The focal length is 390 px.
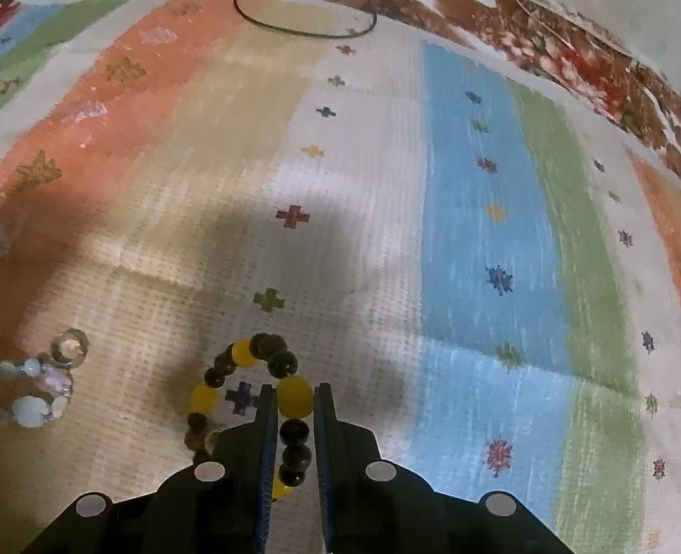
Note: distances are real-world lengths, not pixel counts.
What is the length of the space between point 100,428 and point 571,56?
796 mm

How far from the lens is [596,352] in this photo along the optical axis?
0.24m

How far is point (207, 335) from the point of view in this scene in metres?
0.18

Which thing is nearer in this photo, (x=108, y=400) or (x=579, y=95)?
(x=108, y=400)

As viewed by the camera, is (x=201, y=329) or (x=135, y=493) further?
(x=201, y=329)

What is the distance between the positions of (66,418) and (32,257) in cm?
10.2

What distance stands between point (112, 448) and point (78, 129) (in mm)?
233

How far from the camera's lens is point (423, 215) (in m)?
0.26

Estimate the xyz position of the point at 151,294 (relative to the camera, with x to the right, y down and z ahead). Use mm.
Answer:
(-99, 8, 187)

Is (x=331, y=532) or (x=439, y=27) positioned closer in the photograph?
(x=331, y=532)

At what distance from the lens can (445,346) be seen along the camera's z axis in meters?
0.21

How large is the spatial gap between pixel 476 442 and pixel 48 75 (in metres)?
0.46

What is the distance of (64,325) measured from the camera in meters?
0.17

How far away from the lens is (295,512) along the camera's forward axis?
150mm

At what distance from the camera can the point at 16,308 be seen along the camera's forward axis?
0.526 ft

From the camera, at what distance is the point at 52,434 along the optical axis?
0.14 meters

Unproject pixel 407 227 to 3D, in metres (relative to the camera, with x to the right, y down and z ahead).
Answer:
(0.043, -0.032, 0.246)

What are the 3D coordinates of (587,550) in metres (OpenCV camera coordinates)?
(0.168, 0.170, 0.164)

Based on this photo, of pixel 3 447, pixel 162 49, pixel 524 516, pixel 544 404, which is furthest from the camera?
pixel 162 49

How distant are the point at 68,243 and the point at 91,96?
15.6cm

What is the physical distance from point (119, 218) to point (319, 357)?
0.14 meters

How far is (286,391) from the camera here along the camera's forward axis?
116 millimetres

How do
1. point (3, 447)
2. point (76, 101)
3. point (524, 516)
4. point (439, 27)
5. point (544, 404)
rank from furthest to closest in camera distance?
1. point (439, 27)
2. point (76, 101)
3. point (544, 404)
4. point (3, 447)
5. point (524, 516)
